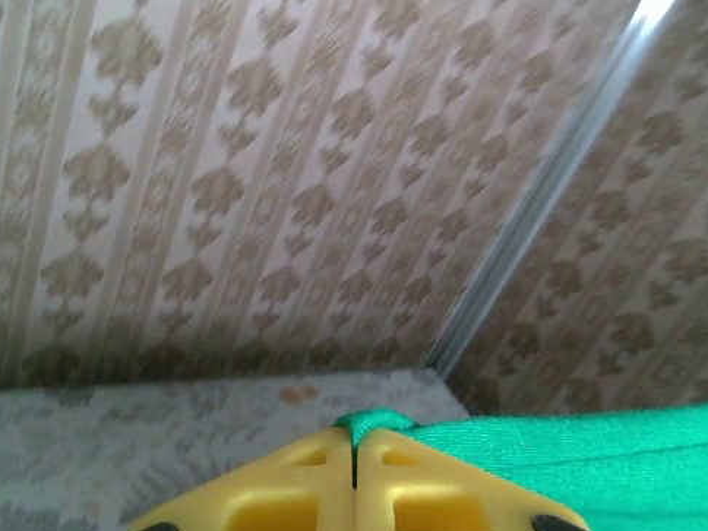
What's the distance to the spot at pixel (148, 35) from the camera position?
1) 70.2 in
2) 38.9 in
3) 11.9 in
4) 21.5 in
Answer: 4)
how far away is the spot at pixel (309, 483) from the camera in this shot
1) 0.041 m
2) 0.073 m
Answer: 2)
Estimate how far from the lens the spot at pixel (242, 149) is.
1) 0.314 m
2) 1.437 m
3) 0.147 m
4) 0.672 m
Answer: 4)
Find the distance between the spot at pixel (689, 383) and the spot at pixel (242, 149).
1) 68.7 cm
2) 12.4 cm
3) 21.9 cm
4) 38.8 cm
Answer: 1)
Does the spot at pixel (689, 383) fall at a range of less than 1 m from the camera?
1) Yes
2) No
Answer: 1)
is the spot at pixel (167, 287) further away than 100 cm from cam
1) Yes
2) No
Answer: 2)
